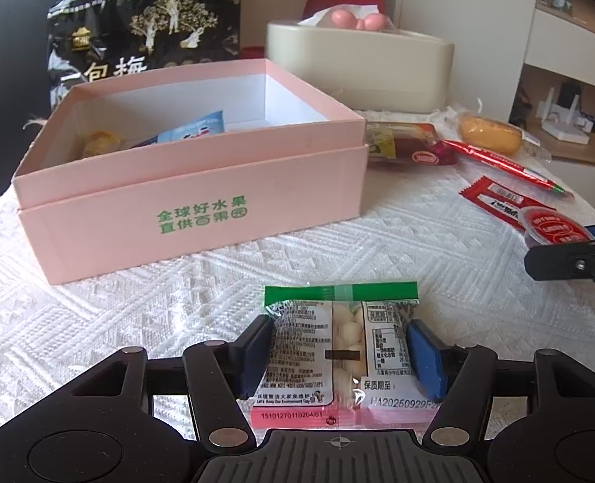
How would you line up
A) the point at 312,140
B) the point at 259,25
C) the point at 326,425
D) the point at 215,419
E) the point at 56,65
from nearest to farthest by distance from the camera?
the point at 215,419 < the point at 326,425 < the point at 312,140 < the point at 56,65 < the point at 259,25

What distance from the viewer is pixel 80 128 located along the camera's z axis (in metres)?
0.29

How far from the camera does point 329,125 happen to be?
195 millimetres

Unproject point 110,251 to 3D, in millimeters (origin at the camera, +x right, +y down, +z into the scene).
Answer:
(-101, 5, 184)

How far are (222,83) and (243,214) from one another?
7.70 inches

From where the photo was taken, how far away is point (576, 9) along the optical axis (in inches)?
34.74

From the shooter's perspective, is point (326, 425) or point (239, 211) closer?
point (326, 425)

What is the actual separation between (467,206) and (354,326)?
0.551 ft

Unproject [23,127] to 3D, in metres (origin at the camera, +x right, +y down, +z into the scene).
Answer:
(-0.472, -0.188, 0.493)

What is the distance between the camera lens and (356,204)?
233mm

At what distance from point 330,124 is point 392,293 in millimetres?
97

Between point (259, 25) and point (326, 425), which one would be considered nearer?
point (326, 425)

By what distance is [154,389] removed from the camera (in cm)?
8.7

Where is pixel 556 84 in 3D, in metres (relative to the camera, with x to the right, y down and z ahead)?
(1.113, -0.698, 1.254)

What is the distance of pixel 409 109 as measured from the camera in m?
0.43

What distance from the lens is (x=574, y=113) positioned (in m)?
1.31

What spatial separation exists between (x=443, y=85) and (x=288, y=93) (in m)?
0.23

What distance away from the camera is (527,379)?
0.08 m

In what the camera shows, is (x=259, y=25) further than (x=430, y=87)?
Yes

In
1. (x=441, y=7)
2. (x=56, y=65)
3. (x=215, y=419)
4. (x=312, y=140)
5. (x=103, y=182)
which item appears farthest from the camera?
(x=441, y=7)

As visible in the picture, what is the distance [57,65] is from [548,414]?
1.627 ft

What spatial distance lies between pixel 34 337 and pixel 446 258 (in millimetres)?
233

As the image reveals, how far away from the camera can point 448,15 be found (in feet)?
2.74
